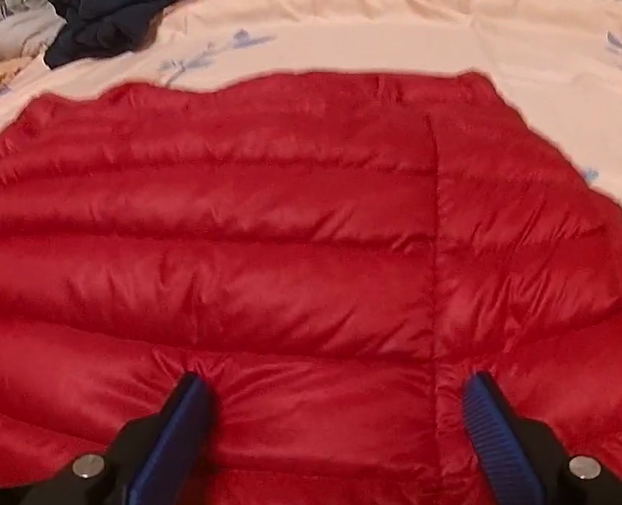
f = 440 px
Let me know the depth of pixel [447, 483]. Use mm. 95 millimeters.
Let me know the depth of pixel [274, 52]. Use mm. 533 millimeters.
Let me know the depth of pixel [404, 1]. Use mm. 577 millimeters.
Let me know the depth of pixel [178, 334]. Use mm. 128 millimeters.
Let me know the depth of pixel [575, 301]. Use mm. 120 millimeters.
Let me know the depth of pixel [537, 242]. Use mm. 137 millimeters.
